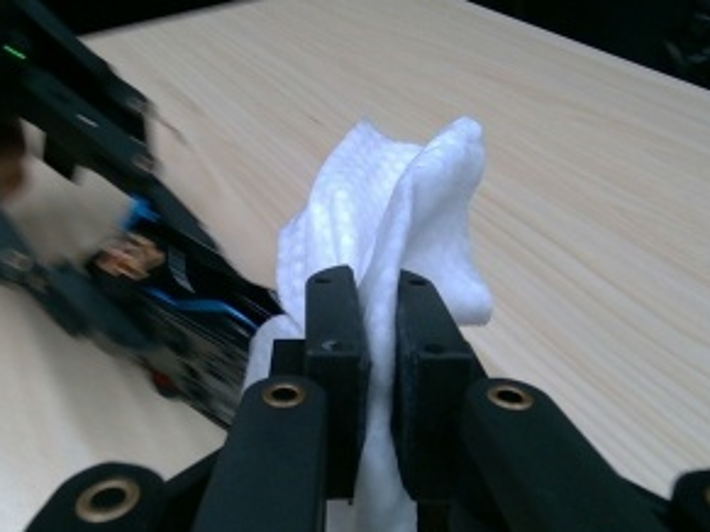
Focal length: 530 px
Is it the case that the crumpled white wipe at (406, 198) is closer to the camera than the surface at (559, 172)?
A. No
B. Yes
B
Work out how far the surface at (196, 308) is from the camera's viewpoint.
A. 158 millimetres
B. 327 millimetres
A
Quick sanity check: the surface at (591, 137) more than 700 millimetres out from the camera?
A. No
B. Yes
A
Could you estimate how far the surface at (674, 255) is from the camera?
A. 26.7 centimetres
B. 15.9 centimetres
A
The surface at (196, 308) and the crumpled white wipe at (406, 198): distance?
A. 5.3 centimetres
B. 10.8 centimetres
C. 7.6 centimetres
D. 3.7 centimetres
C
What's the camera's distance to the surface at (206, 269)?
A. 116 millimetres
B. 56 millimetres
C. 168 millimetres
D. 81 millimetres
C
